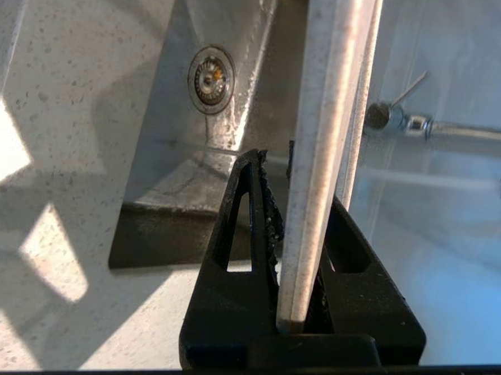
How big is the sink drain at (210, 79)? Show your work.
True size ≈ 11.5 cm
Edge pixels: (210, 46), (210, 114)
Size in pixels = 114 − 46 = 68 px
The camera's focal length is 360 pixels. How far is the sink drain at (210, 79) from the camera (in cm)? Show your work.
Depth = focal length × true size ÷ size in pixels = 360 × 11.5 ÷ 68 = 60.9 cm
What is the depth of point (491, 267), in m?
0.563
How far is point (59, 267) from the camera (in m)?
0.248
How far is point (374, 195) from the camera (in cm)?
67.0
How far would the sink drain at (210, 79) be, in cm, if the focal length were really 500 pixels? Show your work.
Depth = focal length × true size ÷ size in pixels = 500 × 11.5 ÷ 68 = 84.6 cm
